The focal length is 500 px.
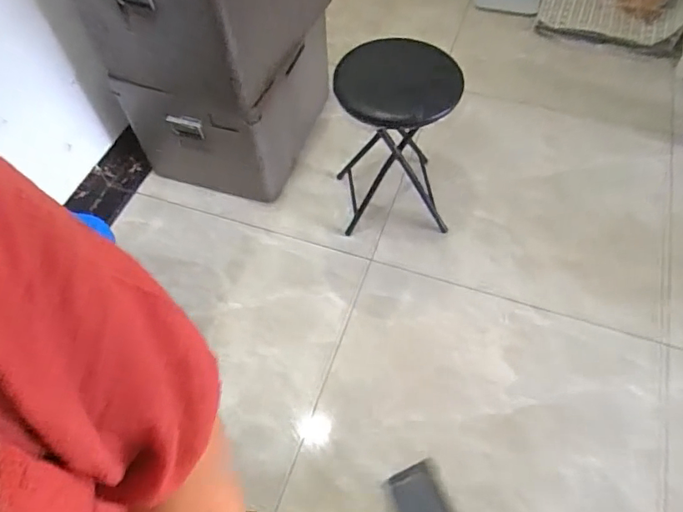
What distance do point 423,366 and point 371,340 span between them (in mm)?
146

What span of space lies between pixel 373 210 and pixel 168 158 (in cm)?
63.0

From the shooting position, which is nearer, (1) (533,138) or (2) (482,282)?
(2) (482,282)

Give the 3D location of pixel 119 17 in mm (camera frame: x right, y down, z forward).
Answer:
(-500, -538, 1120)

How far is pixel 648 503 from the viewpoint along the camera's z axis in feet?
3.588

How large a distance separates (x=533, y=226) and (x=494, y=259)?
0.164 meters

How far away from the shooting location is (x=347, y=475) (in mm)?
1129

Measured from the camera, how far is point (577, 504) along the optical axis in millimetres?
1067

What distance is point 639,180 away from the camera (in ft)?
4.872

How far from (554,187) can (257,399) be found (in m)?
1.058

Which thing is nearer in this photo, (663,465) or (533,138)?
(663,465)

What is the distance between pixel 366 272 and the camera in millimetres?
1394

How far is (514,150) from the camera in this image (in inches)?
63.11

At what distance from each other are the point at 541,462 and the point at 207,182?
3.836 ft

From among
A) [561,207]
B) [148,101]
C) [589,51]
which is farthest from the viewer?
[589,51]

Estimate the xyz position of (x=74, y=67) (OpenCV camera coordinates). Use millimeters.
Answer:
(-714, -503, 1328)

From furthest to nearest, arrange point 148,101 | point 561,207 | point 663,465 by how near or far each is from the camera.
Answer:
1. point 561,207
2. point 148,101
3. point 663,465

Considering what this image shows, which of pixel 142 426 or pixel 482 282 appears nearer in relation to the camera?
pixel 142 426

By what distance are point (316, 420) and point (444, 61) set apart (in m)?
0.897

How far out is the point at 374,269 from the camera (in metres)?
1.402

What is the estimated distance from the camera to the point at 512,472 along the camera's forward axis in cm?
110.5

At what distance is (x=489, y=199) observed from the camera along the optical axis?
152.0cm

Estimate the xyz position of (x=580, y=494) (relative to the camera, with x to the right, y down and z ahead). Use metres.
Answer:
(0.512, 0.511, 1.082)
